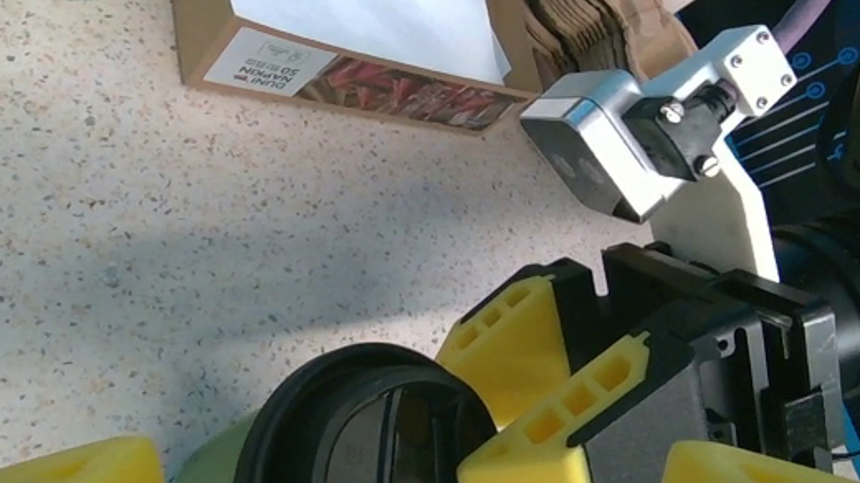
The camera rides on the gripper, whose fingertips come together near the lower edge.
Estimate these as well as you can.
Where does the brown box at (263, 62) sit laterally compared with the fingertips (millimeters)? I'd say 71 millimeters left.
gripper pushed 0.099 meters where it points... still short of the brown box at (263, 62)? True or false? true
